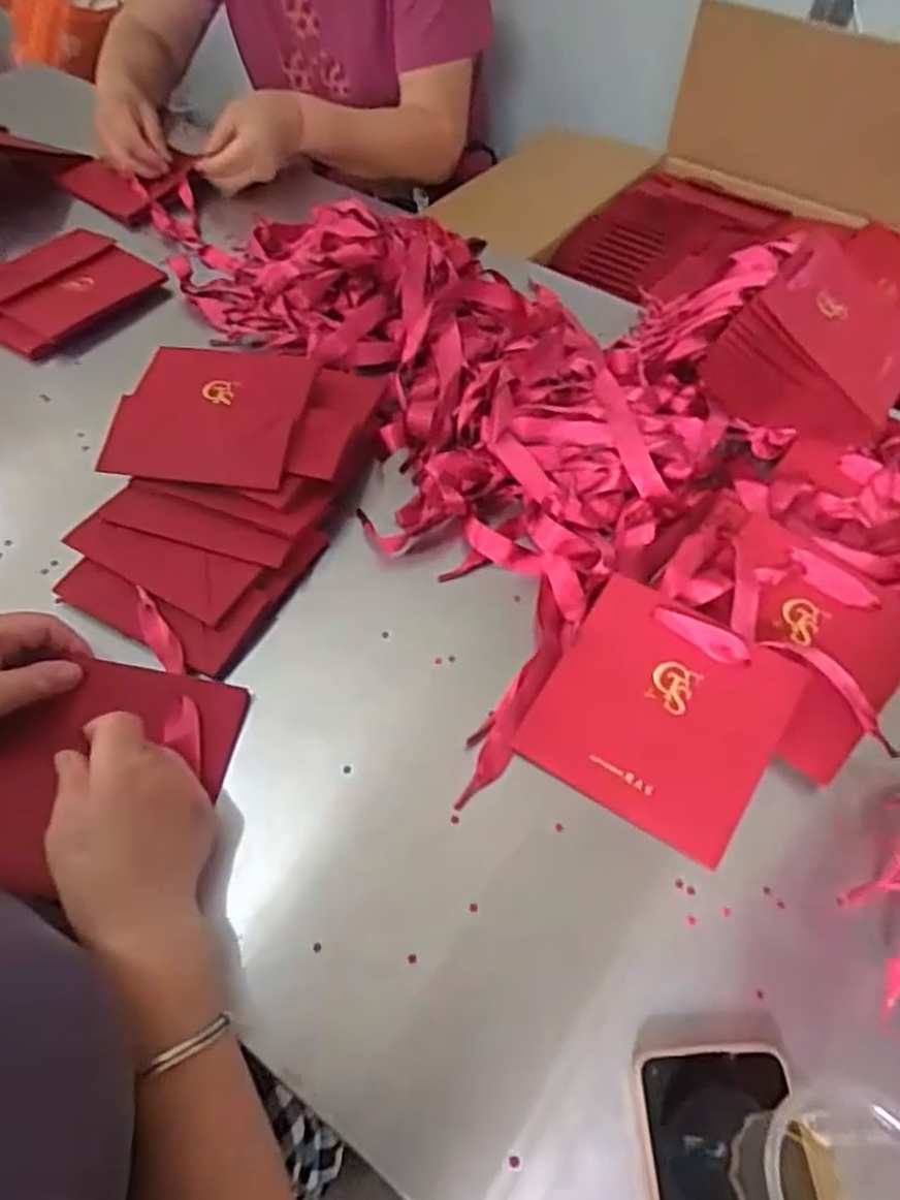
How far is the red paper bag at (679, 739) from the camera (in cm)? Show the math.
Opposite edges: (555, 667), (763, 771)
True size ≈ 14.9 cm
Apparent size = √((763 - 555)² + (771 - 667)²) = 233 px
Focal length ≈ 730 px
Distance from the camera = focal length · true size / apparent size = 730 · 14.9 / 233 = 46.7 cm
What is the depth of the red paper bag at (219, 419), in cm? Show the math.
Opposite edges: (117, 407), (297, 424)
True size ≈ 14.0 cm
Apparent size = √((297 - 117)² + (424 - 407)²) = 181 px
Distance from the camera = focal length · true size / apparent size = 730 · 14.0 / 181 = 56.5 cm
